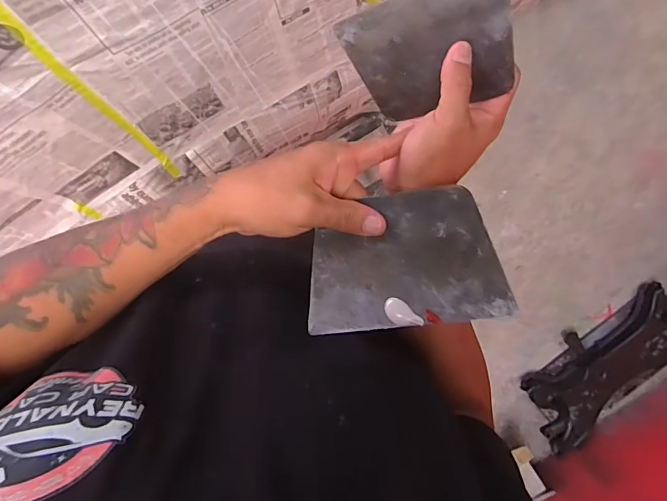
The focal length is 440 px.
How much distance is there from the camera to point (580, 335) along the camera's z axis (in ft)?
6.64

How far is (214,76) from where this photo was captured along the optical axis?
756 mm

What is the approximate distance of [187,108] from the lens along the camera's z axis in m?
0.79

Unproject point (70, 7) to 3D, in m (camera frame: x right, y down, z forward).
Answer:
(-0.333, -0.307, 0.542)

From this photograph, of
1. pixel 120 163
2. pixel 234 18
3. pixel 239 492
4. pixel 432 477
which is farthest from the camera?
pixel 120 163

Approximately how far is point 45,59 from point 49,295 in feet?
1.53

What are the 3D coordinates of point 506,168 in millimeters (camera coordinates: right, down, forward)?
(733, -352, 1820)

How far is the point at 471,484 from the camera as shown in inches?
9.86

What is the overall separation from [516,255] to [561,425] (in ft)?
2.51

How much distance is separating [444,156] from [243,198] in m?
0.15

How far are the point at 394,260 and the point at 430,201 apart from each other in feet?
0.16

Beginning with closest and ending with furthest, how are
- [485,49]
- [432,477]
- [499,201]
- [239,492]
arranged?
[239,492] < [432,477] < [485,49] < [499,201]

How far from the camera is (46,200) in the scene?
816 mm

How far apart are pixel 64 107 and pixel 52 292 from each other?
19.93 inches

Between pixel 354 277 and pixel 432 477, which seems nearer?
pixel 432 477

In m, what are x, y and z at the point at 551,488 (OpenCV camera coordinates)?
(0.906, 0.978, 1.881)

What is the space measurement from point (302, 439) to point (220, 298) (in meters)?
0.13

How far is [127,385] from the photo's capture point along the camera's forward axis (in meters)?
0.23

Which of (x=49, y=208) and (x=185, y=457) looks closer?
(x=185, y=457)

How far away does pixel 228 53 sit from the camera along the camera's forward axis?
0.73 metres

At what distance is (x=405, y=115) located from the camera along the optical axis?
0.37 meters

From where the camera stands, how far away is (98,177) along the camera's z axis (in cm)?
82.9

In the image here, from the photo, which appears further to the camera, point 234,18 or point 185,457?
point 234,18
